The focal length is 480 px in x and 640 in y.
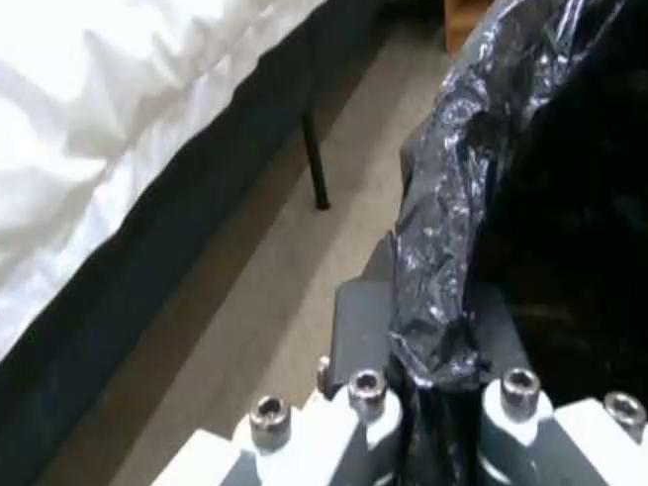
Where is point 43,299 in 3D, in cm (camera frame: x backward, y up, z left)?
(-40.7, -3.5, 22.4)

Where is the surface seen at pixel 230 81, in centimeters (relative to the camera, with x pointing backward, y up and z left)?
(-60.5, 14.6, 11.2)

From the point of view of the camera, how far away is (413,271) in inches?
4.02

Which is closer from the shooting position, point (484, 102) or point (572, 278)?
point (484, 102)

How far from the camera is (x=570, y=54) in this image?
0.383ft

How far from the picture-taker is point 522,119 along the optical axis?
11.3 centimetres

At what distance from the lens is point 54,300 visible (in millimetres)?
439

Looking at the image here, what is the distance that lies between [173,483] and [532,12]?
0.362 ft

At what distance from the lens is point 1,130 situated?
0.372m

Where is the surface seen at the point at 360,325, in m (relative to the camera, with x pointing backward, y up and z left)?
(-0.112, -0.014, -0.009)

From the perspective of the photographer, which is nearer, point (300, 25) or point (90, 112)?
point (90, 112)

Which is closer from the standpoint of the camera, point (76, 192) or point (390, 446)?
point (390, 446)

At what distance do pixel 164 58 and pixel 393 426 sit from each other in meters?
0.474

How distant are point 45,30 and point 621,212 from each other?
0.415 meters

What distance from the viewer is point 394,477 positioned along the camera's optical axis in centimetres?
9.3

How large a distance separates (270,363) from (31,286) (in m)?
0.411

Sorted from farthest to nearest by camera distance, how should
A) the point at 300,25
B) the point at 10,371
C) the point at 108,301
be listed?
the point at 300,25 > the point at 108,301 > the point at 10,371

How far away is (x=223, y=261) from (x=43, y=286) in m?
0.568

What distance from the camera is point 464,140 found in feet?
0.356

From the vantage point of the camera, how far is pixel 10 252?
1.241 feet

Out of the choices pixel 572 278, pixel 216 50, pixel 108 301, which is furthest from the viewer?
pixel 216 50

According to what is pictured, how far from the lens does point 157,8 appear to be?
0.491m
